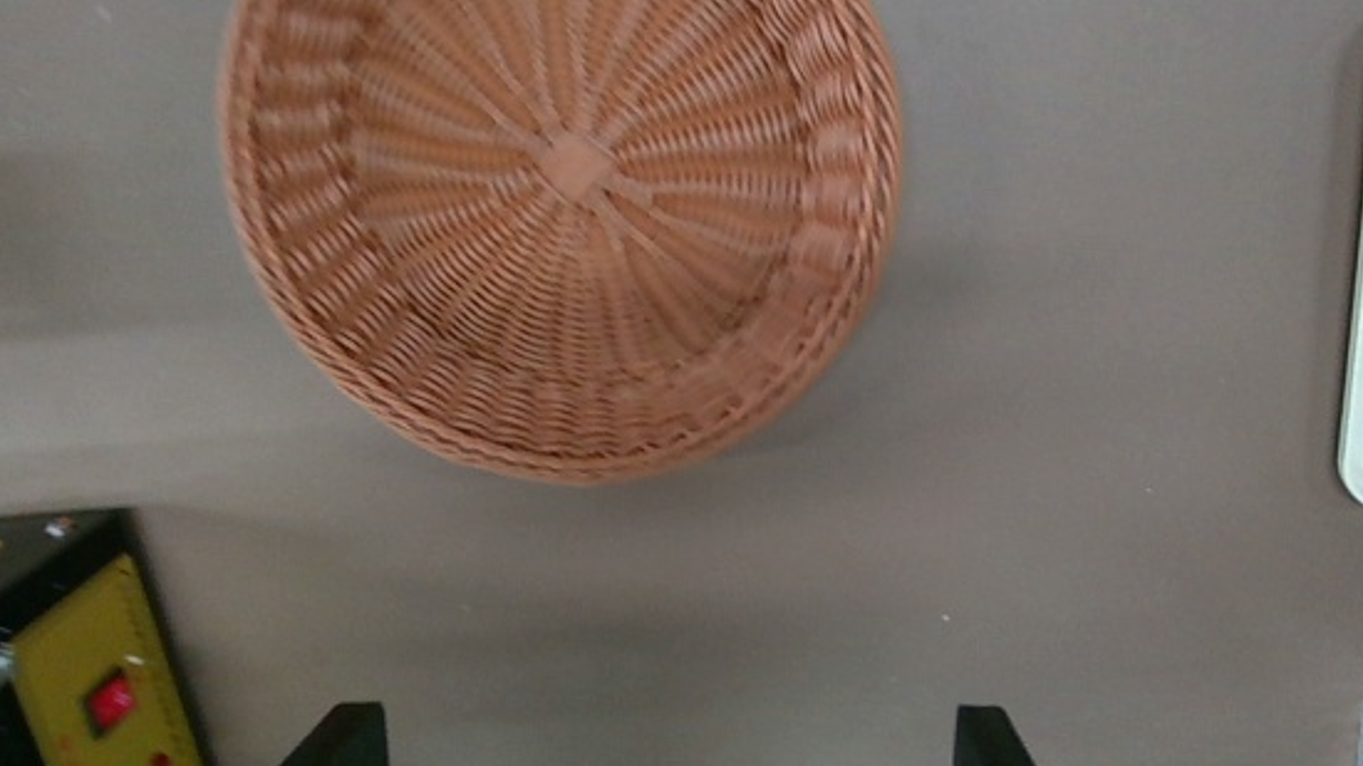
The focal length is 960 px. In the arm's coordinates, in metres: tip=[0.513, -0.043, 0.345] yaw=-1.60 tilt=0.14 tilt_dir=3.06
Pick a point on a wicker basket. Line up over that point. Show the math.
Wicker basket: at (558, 95)
Going straight down, the gripper lands at: (725, 320)
Error right in the image ≈ -0.076 m
Error up in the image ≈ 0.107 m
Image right, in the arm's axes = (cos(yaw), sin(yaw)) = (cos(-1.60), sin(-1.60)) = (-0.029, -1.000)
Image up, in the arm's axes = (-sin(yaw), cos(yaw)) = (1.000, -0.029)
Move = error right * image right + error up * image up = -0.076 * (-0.029, -1.000) + 0.107 * (1.000, -0.029) = (0.109, 0.073) m
New position = tip + move = (0.513, -0.043) + (0.109, 0.073) = (0.622, 0.030) m
Distance to move = sqrt(0.109^2 + 0.073^2) = 0.131 m
Lined up to begin with (within 0.02 m)? 0.131 >= 0.02, so no
